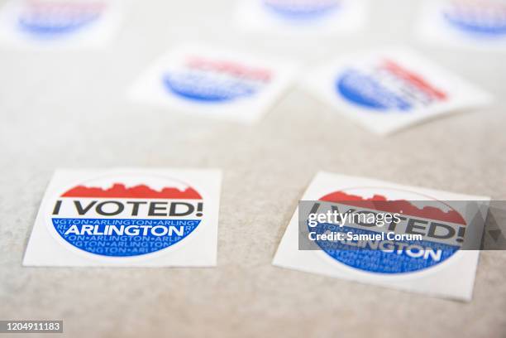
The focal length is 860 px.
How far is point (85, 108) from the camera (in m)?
0.316
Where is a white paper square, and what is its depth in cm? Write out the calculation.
Location: (414, 280)
Edges: (288, 225), (477, 255)
Apparent span = √((477 - 288)² + (255 - 225)²) = 191 px
True span ≈ 5.5 cm
Distance = focal length · true span / apparent span = 860 · 5.5 / 191 = 24.8 cm
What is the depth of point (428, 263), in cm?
24.6
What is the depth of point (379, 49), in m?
0.350
